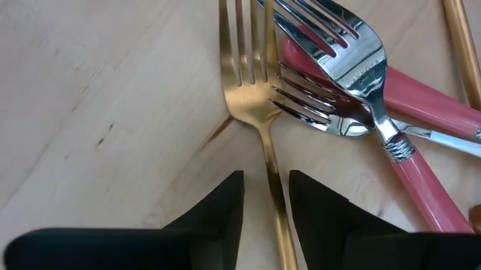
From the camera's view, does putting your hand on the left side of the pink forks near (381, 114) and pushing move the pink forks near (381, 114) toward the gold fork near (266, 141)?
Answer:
no
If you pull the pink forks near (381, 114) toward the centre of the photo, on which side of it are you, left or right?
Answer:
left
